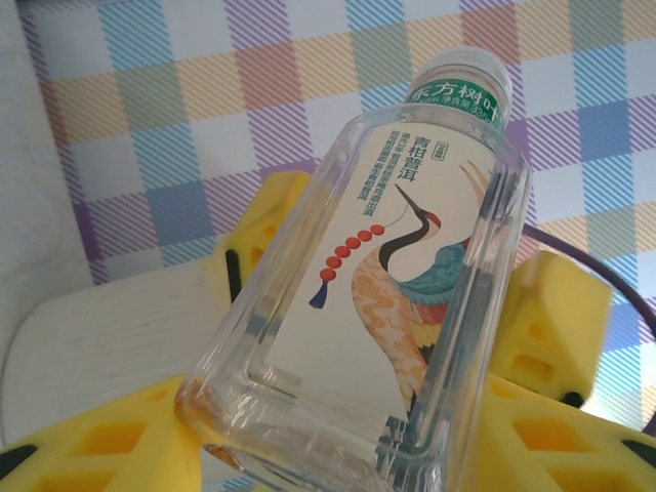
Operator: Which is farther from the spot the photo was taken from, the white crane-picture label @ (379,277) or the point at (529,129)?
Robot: point at (529,129)
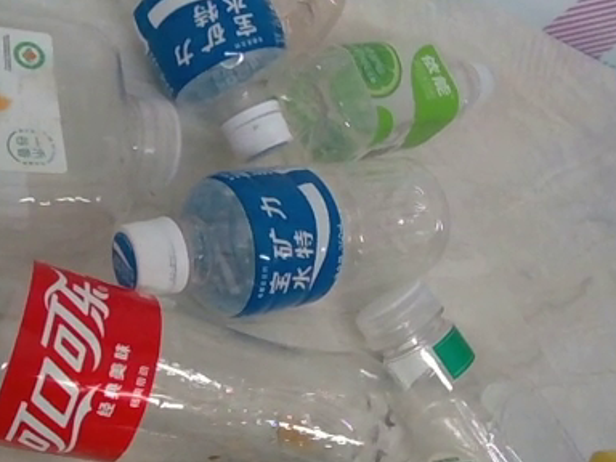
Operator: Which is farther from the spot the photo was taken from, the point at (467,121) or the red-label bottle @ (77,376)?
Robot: point at (467,121)
